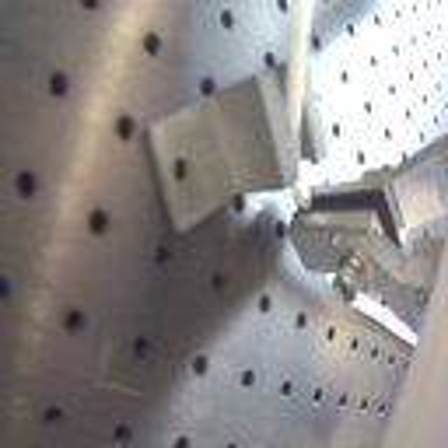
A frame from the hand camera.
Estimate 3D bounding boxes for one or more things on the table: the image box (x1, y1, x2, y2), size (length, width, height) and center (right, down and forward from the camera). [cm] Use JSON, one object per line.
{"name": "metal angle bracket", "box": [147, 70, 298, 231], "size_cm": [3.6, 2.9, 2.9], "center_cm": [-0.1, -1.7, 12.0]}

